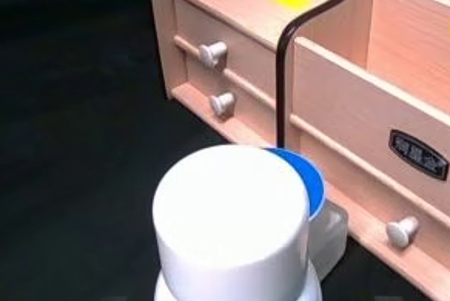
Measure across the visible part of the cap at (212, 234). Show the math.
Actual size ≈ 3.2 cm
Endpoints: (156, 234), (307, 234)
Size in pixels = 307 - 156 = 151 px
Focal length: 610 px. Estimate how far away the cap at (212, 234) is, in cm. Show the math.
Distance from the camera = focal length × actual size / size in pixels = 610 × 3.2 / 151 = 12.9 cm
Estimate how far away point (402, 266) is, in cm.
28.6
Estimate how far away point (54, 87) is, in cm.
43.1
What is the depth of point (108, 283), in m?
0.296
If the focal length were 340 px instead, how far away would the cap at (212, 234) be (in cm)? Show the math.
Distance from the camera = focal length × actual size / size in pixels = 340 × 3.2 / 151 = 7.2 cm
